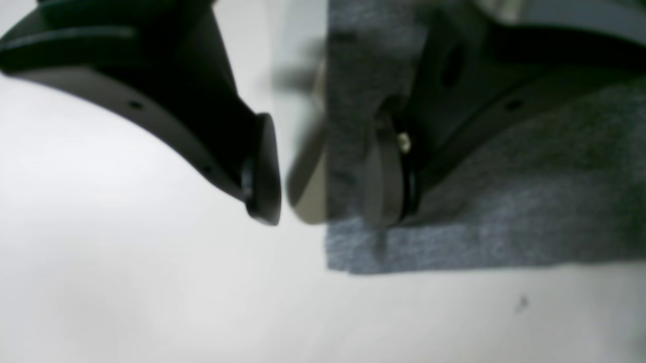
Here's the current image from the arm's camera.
pixel (x=51, y=161) depth: 0.13 metres
measured depth of pixel (x=462, y=314): 0.14 metres
d(pixel (x=550, y=246), pixel (x=417, y=252)): 0.07 metres
estimated depth of pixel (x=493, y=265): 0.13 metres
